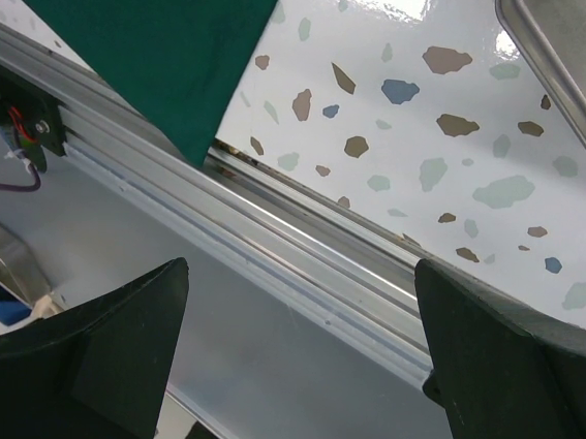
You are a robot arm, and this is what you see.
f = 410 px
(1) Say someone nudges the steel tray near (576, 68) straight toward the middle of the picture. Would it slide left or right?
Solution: Left
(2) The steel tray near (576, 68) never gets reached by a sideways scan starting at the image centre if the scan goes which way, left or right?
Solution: Left
